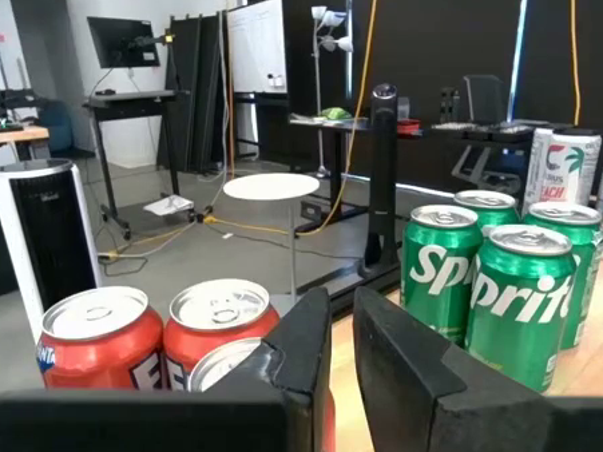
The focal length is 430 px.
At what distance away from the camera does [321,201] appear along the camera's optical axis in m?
3.88

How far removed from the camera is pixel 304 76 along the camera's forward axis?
15.675 ft

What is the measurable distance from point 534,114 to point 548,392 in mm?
3289

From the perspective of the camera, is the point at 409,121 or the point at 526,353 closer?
the point at 526,353

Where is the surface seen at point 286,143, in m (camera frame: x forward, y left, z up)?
(5.218, 0.177, 0.985)

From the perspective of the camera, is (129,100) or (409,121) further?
(129,100)

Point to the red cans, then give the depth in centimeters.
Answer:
(104,340), 21.8 centimeters

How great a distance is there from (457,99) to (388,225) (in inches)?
34.34

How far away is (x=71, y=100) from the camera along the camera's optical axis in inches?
201.89

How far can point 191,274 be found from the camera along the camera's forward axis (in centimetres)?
276.1

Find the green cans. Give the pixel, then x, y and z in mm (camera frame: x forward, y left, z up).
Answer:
(518, 290), at (298, -149, -45)

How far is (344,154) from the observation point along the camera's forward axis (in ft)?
13.45

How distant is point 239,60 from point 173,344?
5.36 m

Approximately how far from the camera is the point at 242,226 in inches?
141.55

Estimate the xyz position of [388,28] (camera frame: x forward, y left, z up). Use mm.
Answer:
(3707, -738, 1676)

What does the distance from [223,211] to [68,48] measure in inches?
114.26

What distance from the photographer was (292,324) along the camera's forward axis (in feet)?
0.27

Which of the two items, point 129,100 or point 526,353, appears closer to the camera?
point 526,353

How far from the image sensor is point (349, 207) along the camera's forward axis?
3687mm
